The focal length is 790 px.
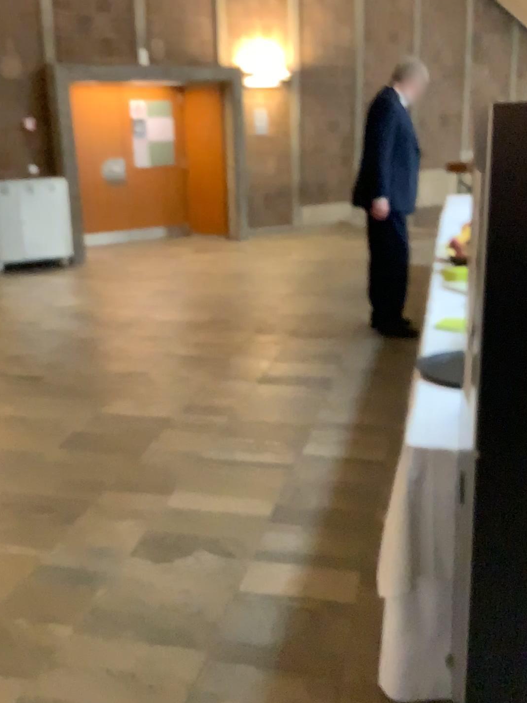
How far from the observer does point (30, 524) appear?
3141 millimetres

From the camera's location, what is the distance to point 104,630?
246cm

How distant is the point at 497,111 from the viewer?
1.21 meters

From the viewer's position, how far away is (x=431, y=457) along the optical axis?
1.99 metres

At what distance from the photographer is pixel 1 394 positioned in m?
4.63

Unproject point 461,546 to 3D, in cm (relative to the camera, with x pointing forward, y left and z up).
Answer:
(155, -38, -38)

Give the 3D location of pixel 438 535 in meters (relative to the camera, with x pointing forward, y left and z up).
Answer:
(2.06, -0.45, -0.48)

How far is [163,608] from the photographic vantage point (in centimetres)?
257

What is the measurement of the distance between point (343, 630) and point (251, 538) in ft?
2.14

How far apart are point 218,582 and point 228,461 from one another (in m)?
1.02

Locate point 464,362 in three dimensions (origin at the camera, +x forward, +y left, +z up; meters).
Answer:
(1.66, -0.42, -0.02)

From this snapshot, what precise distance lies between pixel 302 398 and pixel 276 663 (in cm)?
229

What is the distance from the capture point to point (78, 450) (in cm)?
385

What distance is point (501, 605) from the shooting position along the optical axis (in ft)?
4.41

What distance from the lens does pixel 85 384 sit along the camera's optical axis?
4.82 meters
